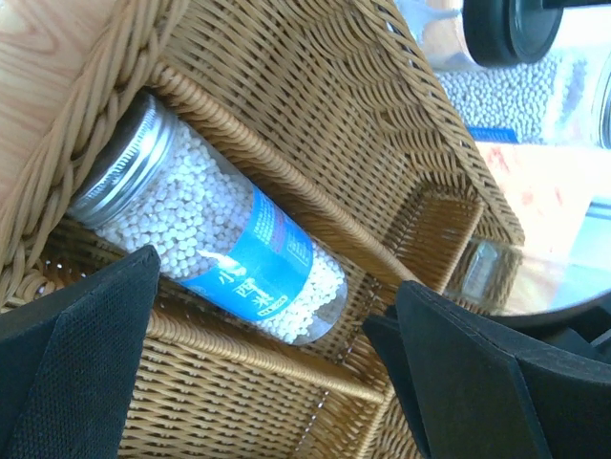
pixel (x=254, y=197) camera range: 18.7 cm
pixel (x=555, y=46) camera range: 25.4 cm
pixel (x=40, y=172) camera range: 12.3 cm
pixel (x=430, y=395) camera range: 12.1 cm
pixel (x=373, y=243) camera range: 24.7 cm
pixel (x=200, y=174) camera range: 16.5 cm
